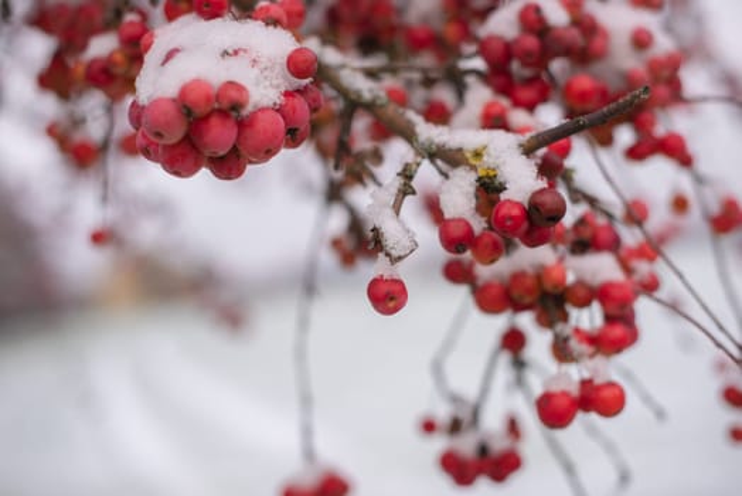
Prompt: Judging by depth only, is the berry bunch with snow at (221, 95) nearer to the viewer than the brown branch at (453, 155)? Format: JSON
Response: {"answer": true}

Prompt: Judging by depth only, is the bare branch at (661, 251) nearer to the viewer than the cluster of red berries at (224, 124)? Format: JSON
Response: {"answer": false}

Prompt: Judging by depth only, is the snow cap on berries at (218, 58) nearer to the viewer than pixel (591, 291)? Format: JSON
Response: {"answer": true}

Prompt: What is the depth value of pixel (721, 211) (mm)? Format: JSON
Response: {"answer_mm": 391}

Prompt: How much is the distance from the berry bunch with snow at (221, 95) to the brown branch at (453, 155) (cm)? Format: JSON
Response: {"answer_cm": 7.2}

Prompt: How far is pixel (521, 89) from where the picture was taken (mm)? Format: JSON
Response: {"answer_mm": 343}

